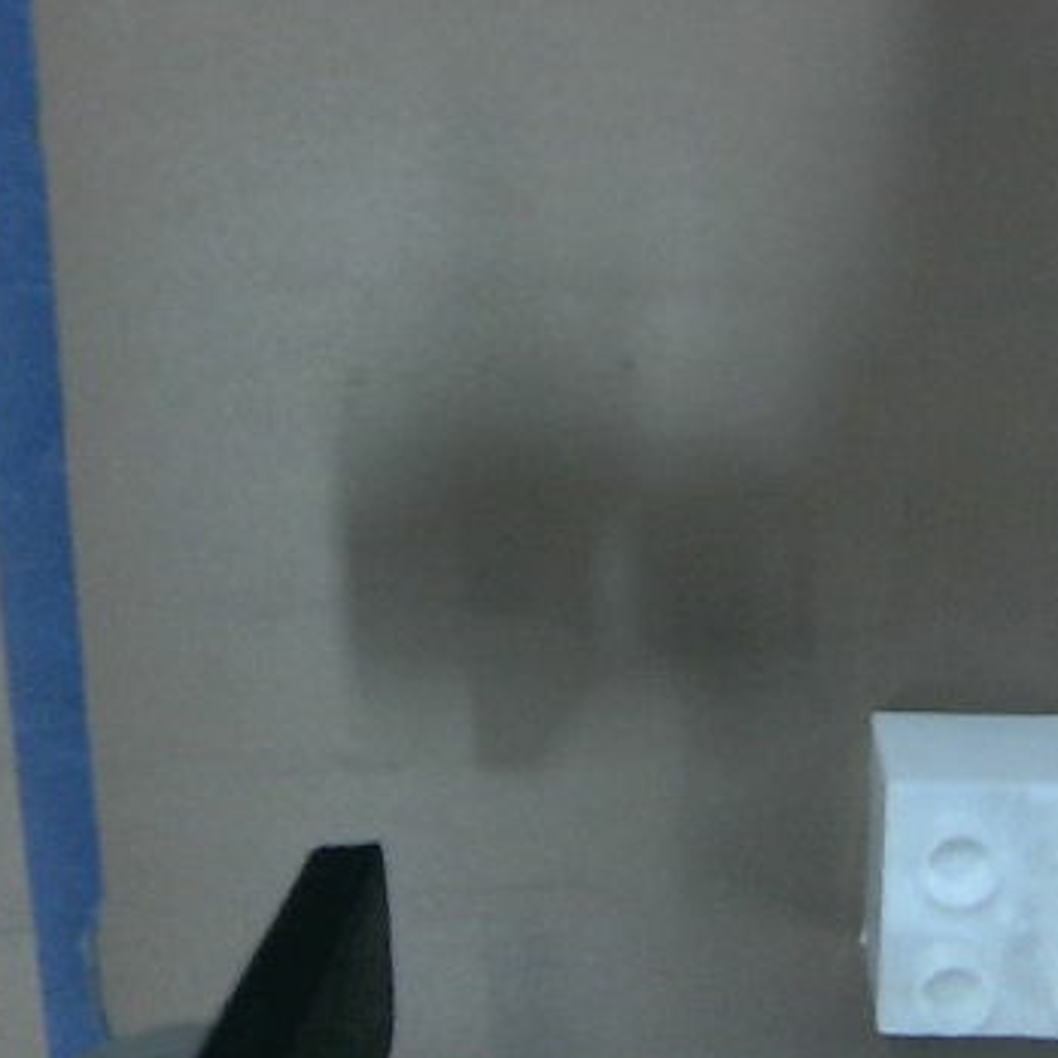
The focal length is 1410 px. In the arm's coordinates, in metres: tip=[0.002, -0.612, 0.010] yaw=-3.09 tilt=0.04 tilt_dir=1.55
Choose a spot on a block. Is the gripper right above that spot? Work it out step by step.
Block: at (1016, 916)
Spot straight below the gripper: (796, 788)
Error right in the picture ≈ 0.023 m
Error up in the picture ≈ -0.005 m
Picture right, in the arm's axes = (cos(yaw), sin(yaw)) = (cos(-3.09), sin(-3.09)) = (-0.999, -0.052)
Picture up, in the arm's axes = (-sin(yaw), cos(yaw)) = (0.052, -0.999)
Move = error right · picture right + error up · picture up = 0.023 · (-0.999, -0.052) + (-0.005) · (0.052, -0.999) = (-0.023, 0.004) m
Goal = tip + move = (0.002, -0.612) + (-0.023, 0.004) = (-0.021, -0.608) m
Length of the move = √((-0.023)² + 0.004²) = 0.023 m
Lined up (within 0.02 m)? 0.023 ≥ 0.02, so no
